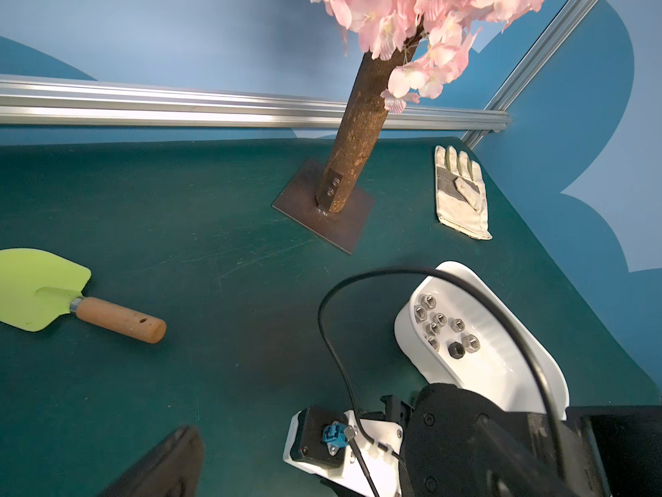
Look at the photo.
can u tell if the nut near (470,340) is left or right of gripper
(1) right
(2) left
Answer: 1
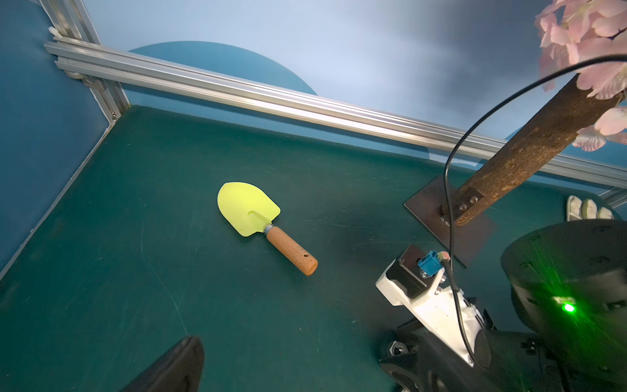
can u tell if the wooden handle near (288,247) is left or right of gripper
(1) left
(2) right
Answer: 1
